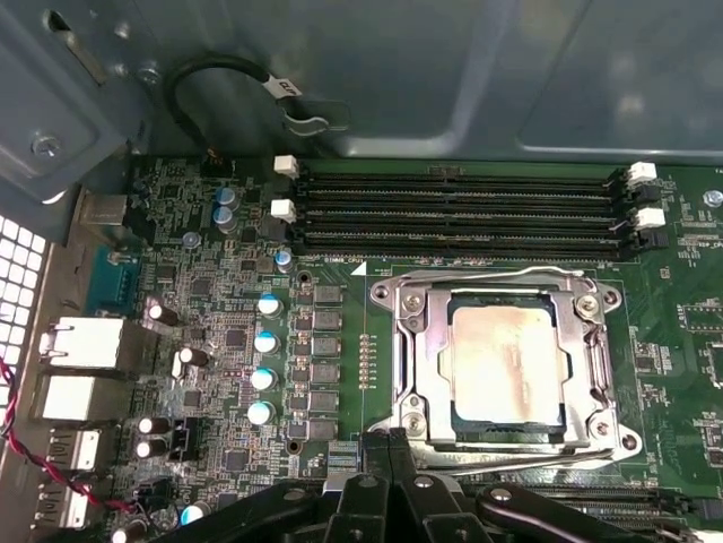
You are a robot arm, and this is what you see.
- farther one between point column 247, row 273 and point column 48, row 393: point column 247, row 273
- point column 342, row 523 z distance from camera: 8.9 cm
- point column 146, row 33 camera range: 13.9 cm
